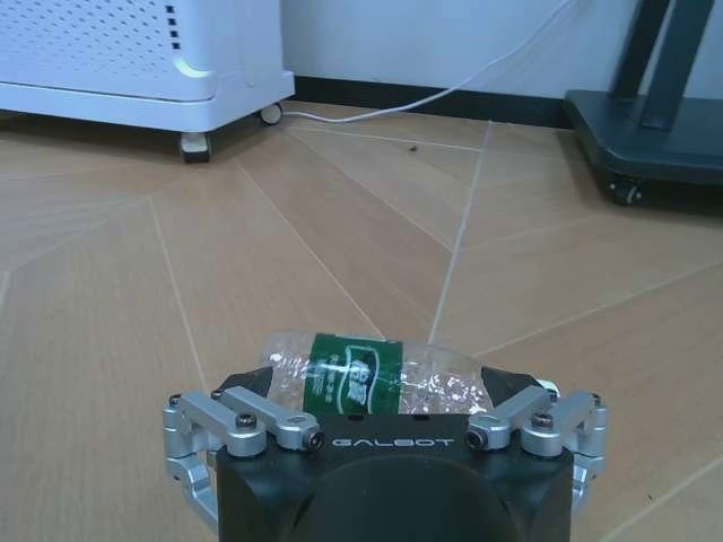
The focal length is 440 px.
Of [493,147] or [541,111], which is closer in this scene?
[493,147]

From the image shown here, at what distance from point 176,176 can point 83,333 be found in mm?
358

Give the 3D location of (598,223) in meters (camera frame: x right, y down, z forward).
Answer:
(0.307, -0.067, 0.558)

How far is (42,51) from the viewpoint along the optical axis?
25.20 inches

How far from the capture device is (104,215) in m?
0.539

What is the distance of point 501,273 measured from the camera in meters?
0.453

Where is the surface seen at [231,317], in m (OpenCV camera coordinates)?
(-0.107, 0.036, 0.379)

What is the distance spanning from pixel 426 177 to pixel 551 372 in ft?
1.351

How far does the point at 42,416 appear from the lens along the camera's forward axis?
0.942 feet

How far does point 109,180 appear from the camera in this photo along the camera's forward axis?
63.1 centimetres

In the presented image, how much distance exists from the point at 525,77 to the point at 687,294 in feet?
2.190

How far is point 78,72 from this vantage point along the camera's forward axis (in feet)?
2.102

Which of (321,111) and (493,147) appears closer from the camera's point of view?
(493,147)

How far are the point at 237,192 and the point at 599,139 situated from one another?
1.596 feet

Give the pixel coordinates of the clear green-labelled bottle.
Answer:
[379, 385]

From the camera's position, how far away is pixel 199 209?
561 mm

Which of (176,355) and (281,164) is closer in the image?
(176,355)

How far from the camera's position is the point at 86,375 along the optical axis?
318 mm
